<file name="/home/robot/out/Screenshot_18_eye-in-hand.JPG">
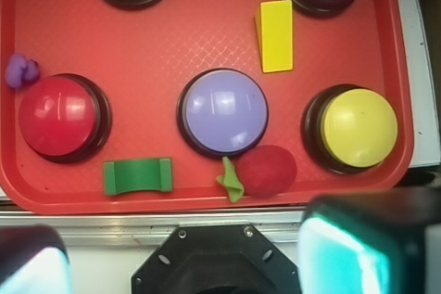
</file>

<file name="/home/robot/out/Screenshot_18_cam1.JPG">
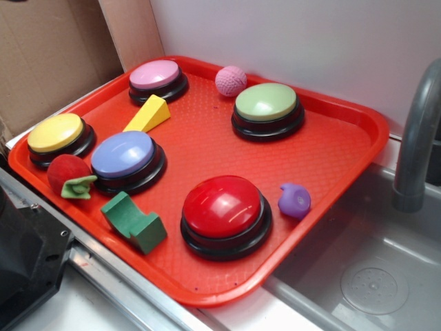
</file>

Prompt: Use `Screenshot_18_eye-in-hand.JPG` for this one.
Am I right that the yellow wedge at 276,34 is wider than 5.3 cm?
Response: No.

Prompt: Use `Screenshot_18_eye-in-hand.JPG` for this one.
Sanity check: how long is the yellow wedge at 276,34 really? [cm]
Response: 6.6

